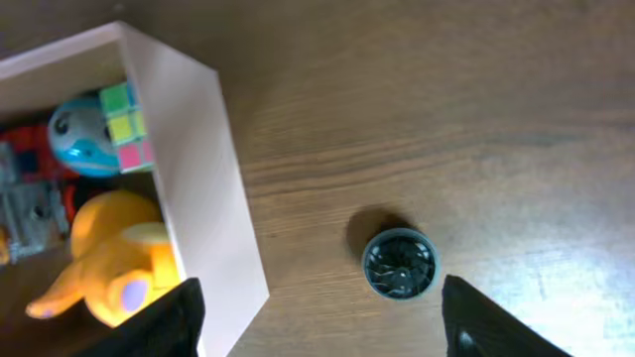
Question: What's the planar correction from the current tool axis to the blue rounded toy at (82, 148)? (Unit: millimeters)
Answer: Left: 155 mm; up: 1 mm.

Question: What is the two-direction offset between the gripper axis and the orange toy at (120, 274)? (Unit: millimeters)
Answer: Left: 101 mm; down: 43 mm.

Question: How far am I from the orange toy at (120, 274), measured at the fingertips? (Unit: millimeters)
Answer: 123 mm.

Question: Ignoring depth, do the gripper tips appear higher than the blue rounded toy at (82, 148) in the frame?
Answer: No.

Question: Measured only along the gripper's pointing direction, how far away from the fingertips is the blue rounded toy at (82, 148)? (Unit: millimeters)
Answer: 128 mm.

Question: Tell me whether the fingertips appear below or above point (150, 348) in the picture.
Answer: Above.

